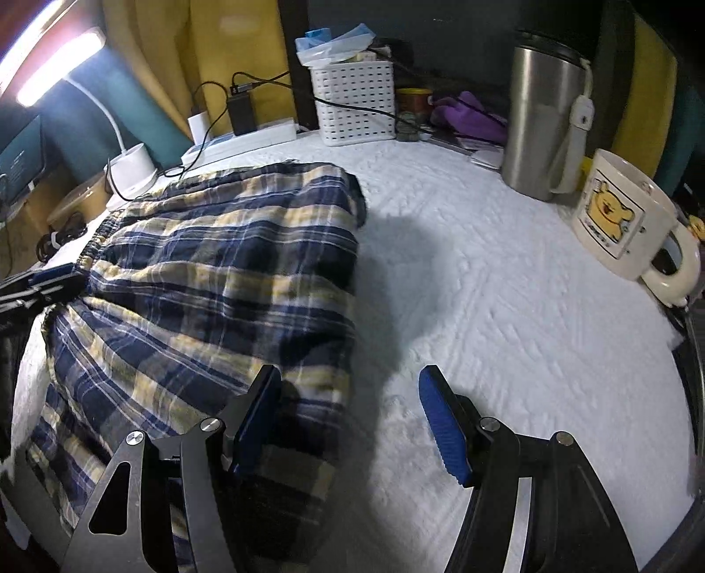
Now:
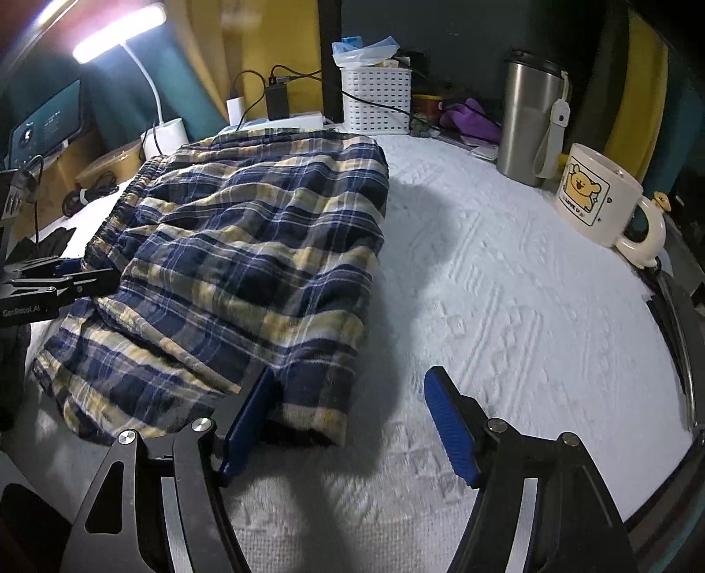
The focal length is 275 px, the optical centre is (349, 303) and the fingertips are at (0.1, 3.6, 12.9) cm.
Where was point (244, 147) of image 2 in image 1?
[190, 193]
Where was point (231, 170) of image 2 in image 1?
[172, 225]
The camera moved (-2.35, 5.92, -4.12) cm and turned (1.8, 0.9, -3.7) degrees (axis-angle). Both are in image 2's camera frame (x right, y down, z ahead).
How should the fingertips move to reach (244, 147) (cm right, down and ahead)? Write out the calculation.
Same point in image 1: (190, 193)
Lens distortion: too large to triangulate
Depth by eye ≈ 19.5 cm
Right of the camera ≈ -9.0 cm
Down from the camera ≈ -13.4 cm
From the fingertips = (right, down, depth) - fingertips = (-9.0, -13.4, 19.5) - (0.1, 3.6, 12.9) = (-9.1, -17.0, 6.6) cm
Between the fingers? no
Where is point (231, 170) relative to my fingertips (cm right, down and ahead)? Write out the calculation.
Same point in image 1: (172, 225)
Lens distortion: too large to triangulate
Depth by eye ≈ 18.4 cm
Right of the camera ≈ -9.4 cm
Down from the camera ≈ -10.5 cm
From the fingertips = (right, down, depth) - fingertips = (-9.4, -10.5, 18.4) - (0.1, 3.6, 12.9) = (-9.5, -14.1, 5.5) cm
Between the fingers? no
